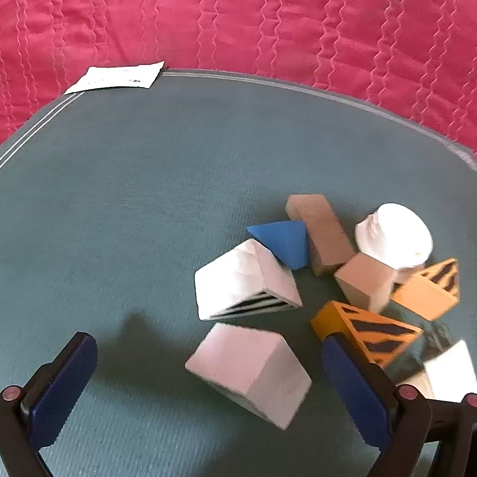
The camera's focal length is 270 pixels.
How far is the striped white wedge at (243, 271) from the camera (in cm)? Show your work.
True span ≈ 3.6 cm
Opposite edges: (239, 244), (250, 313)
Apparent span = √((250 - 239)² + (313 - 244)²) = 70 px
Depth = focal length × true span / apparent span = 270 × 3.6 / 70 = 13.9 cm
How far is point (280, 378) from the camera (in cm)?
10.6
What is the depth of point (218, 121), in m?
0.272
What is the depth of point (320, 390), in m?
0.120
